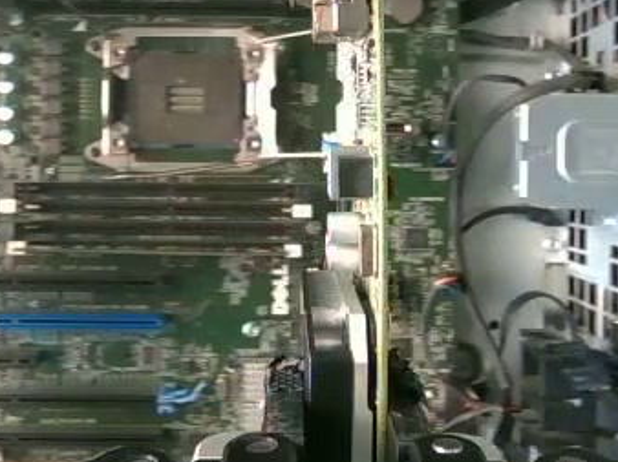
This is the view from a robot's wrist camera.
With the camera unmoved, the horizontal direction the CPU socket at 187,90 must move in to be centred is right.
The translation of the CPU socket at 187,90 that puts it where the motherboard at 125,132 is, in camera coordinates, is 3.2 cm to the left, 2.2 cm down and 0.2 cm back.
